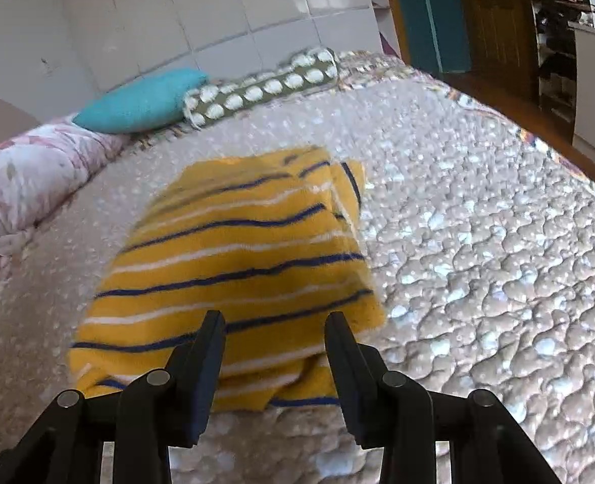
From where this photo was taken, how far away is point (480, 275) in cm?
=> 19.3 centimeters
Does point (59, 173) appear closer to the camera than point (62, 366) in this picture? Return a boolean.
=> False
How much larger is the depth of point (408, 62) than that of point (158, 383) in cm?
=> 245.2 centimeters
What's the z-distance of point (94, 8) from the camera in cm?
=> 144.2 centimeters
I want to know how far point (64, 51) is from the camera. Report lengths in cm.
=> 148.1 centimeters
